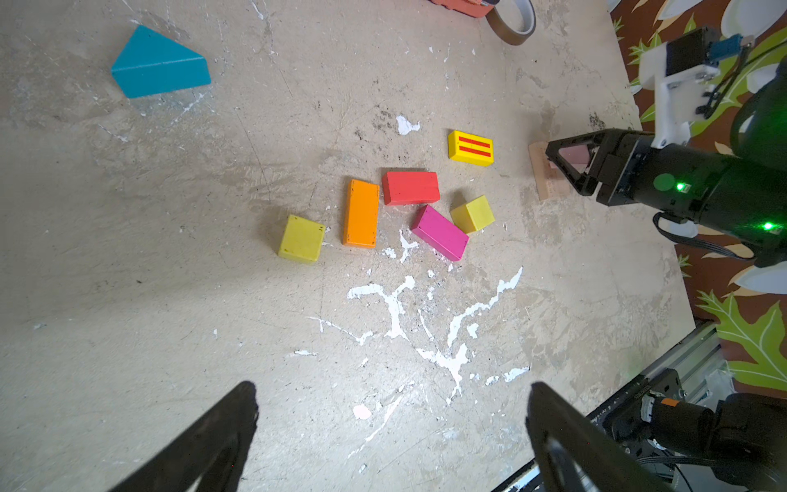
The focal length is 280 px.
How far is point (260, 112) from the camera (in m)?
0.25
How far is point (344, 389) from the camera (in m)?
0.24
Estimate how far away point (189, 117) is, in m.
0.22
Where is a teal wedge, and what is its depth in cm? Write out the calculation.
Position in the image: (160, 68)
Endpoints: (150, 95), (177, 43)
Apparent span = √((177 − 150)² + (95 − 43)²) = 59 px
True span ≈ 4.3 cm
Depth = focal length × true span ÷ apparent span = 280 × 4.3 ÷ 59 = 20.4 cm
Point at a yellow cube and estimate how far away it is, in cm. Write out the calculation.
Position in the image: (302, 239)
Endpoints: (296, 261), (308, 220)
Apparent span = √((308 − 296)² + (261 − 220)²) = 43 px
True span ≈ 3.2 cm
Depth = focal length × true span ÷ apparent span = 280 × 3.2 ÷ 43 = 20.8 cm
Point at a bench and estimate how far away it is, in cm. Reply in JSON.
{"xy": [169, 341], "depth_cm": 19.8}
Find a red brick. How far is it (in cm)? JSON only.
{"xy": [411, 189], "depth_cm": 28.3}
